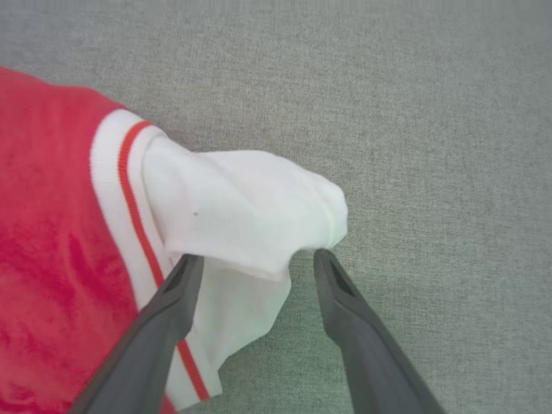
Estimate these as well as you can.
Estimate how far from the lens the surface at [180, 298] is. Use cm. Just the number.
8.0
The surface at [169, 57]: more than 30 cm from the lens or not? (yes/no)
no
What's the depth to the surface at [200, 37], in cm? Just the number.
16.1
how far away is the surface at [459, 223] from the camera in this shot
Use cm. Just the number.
15.4
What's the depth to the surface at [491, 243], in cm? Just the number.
15.5
